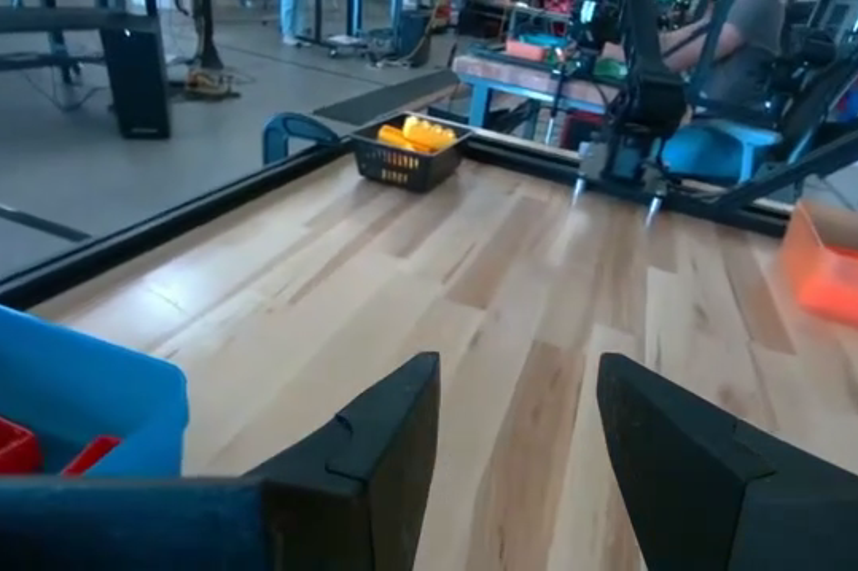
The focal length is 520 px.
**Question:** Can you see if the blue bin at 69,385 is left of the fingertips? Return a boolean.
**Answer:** true

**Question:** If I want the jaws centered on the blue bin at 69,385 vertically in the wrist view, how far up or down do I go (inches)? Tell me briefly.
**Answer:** About 2.8 inches down.

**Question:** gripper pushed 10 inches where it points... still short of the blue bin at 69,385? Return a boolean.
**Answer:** false

